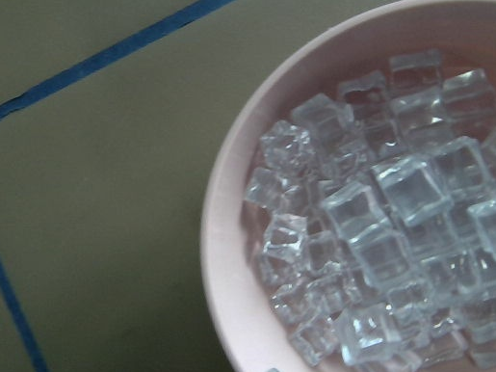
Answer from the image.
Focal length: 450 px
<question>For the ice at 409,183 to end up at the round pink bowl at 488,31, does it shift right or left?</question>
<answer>right</answer>
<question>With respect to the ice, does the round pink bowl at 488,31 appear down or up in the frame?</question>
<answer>up</answer>
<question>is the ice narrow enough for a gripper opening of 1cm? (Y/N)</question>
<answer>N</answer>
